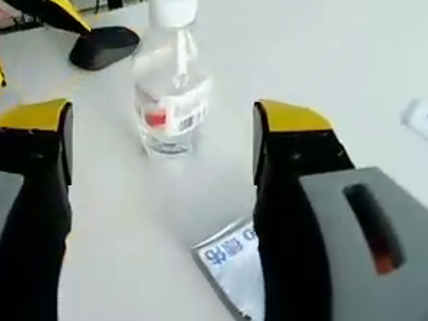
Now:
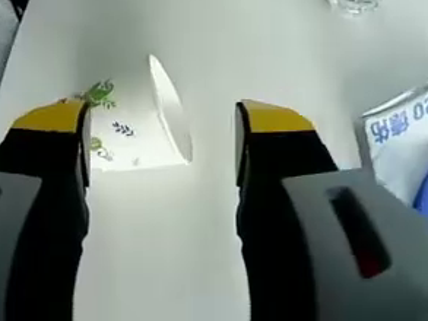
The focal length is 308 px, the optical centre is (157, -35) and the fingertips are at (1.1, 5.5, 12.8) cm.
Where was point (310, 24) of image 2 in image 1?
[131, 176]
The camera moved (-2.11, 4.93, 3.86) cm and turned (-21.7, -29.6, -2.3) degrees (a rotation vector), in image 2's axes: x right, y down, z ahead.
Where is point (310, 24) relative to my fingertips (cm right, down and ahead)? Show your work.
Same point in image 1: (131, 176)
Lens distortion: too large to triangulate
Depth ≈ 22.9 cm
Right of the camera ≈ 12.7 cm
Down from the camera ≈ 4.8 cm
From the fingertips = (right, down, depth) - fingertips = (12.7, 4.8, 22.9) - (1.1, 5.5, 12.8) = (11.6, -0.7, 10.1) cm
Between the fingers? no
